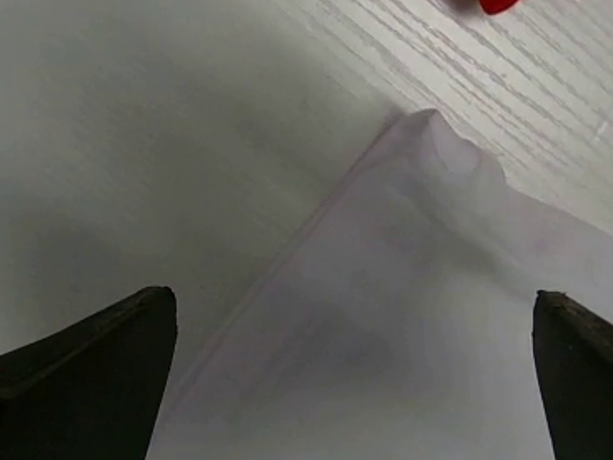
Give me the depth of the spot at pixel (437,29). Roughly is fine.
18 centimeters.
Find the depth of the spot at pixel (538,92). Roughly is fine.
18 centimeters.
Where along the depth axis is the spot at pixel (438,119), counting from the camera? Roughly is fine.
18 centimeters.
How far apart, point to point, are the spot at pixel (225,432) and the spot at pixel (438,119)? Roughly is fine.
12 centimeters.
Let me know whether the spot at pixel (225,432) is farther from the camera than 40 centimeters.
No.
